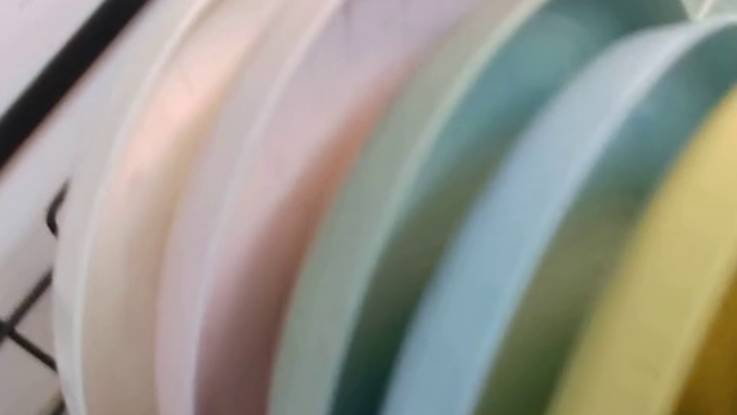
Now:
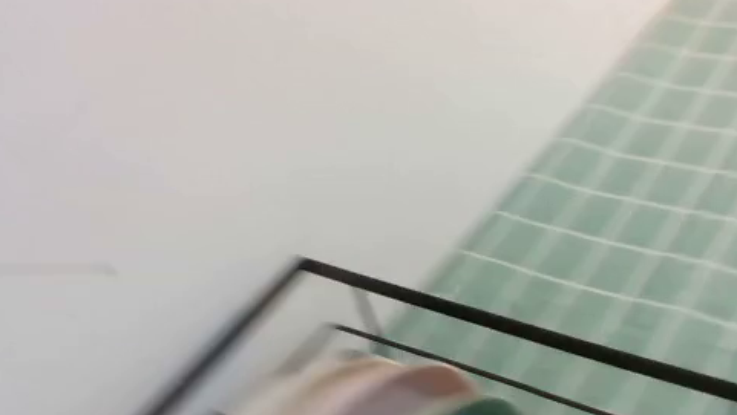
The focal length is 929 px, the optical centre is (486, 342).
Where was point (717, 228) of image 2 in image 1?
out of view
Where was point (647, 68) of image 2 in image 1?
out of view
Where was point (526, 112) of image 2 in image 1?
out of view
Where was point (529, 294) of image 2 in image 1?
out of view
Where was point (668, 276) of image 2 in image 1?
out of view
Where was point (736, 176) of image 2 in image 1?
out of view
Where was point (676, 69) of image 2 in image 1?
out of view
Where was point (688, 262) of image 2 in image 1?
out of view
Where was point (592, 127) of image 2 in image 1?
out of view
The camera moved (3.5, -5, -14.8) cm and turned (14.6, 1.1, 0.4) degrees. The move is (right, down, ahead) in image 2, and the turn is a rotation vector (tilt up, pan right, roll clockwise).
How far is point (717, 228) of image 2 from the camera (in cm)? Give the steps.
Match in image 1: out of view, so can't triangulate
Depth ≈ 70.3 cm
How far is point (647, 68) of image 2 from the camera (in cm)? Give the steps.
Match in image 1: out of view, so can't triangulate
Depth ≈ 87.8 cm
